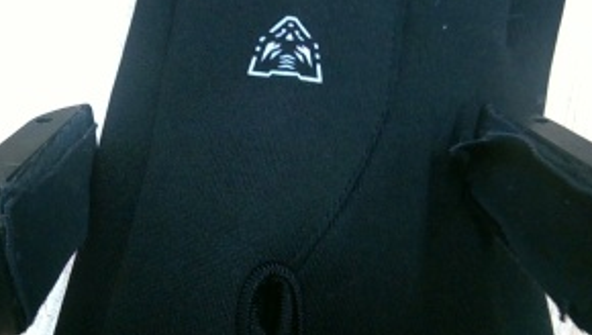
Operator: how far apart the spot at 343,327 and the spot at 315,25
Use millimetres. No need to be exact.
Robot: About 66 mm.
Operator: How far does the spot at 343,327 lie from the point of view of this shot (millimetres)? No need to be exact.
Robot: About 90 mm.
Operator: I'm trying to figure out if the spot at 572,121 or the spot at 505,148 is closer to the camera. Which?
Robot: The spot at 505,148.
